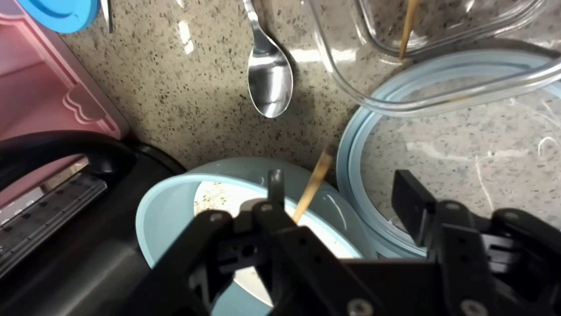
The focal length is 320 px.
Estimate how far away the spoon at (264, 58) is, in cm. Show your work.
Actual size ≈ 3.0 cm
Edge pixels: (248, 59), (286, 57)
Size in the image = √((286 - 248)² + (59 - 57)²) = 38 px
Distance = focal length × actual size / size in the image = 320 × 3.0 / 38 = 25.3 cm
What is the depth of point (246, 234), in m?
0.116
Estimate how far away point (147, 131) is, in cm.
35.1
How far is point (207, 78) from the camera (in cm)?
28.4
